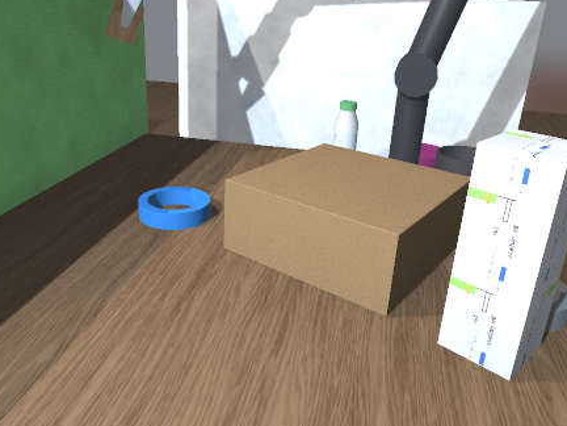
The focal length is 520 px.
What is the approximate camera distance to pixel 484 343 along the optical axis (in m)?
0.47

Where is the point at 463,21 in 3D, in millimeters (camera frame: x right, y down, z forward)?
(400, -424, 1155)

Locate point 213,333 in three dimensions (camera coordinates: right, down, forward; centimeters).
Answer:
(-6.7, 11.4, 49.2)

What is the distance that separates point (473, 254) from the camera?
0.45 meters

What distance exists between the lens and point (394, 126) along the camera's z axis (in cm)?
80.8

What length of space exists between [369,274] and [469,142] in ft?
2.75

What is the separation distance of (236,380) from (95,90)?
653 millimetres

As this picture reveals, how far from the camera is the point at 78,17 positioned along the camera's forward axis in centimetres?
81.4

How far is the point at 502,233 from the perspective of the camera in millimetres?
429

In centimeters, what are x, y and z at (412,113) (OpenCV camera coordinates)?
(19.3, -14.9, 78.2)

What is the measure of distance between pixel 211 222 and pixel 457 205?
12.64 inches

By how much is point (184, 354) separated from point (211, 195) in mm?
384

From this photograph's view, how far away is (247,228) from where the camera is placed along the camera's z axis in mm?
615

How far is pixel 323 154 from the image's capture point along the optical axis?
729 mm

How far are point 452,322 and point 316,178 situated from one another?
236 millimetres

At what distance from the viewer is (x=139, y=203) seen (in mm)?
706

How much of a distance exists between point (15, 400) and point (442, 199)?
0.46m

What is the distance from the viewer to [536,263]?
417 mm
